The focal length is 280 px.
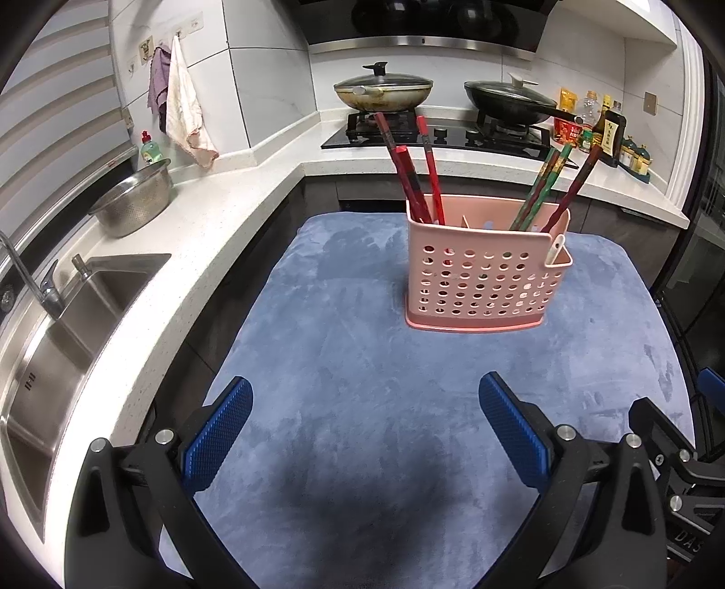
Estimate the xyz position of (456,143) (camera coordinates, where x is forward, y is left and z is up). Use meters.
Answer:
(0.670, -0.262, 0.423)

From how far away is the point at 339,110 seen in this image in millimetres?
1015

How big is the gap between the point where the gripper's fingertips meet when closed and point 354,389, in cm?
17.1

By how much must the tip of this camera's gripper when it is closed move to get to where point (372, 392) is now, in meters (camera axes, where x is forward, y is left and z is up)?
(0.153, -0.009, -0.069)

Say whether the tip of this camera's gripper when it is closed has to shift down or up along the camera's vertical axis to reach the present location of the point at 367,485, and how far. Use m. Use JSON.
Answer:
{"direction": "down", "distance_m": 0.143}

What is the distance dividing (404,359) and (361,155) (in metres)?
0.530

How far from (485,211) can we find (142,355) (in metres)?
0.433

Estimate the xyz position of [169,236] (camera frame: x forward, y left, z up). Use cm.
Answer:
(45.3, 39.0, 11.5)

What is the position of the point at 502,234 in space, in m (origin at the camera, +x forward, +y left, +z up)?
(0.218, -0.121, 0.052)

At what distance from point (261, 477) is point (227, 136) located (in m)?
0.773

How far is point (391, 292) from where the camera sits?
0.379 m

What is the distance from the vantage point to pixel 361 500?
0.205 meters

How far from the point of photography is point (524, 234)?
214mm

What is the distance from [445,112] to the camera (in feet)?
3.059

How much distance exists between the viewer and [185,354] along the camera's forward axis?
13.28 inches

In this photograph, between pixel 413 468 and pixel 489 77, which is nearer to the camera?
pixel 413 468

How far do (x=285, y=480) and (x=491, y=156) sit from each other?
0.770m

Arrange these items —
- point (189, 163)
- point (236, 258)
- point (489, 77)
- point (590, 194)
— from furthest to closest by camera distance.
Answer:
point (489, 77)
point (189, 163)
point (590, 194)
point (236, 258)

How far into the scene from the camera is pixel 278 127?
75.3cm

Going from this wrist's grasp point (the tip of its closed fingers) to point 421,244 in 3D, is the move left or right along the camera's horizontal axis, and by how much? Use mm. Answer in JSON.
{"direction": "right", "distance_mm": 53}

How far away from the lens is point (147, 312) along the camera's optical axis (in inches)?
12.03

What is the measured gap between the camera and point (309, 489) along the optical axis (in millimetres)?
215

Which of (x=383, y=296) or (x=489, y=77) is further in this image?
(x=489, y=77)

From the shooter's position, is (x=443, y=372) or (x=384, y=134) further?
(x=443, y=372)

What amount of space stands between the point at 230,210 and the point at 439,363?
1.520 feet

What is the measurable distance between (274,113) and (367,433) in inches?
34.98

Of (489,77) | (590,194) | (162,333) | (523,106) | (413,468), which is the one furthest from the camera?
(489,77)
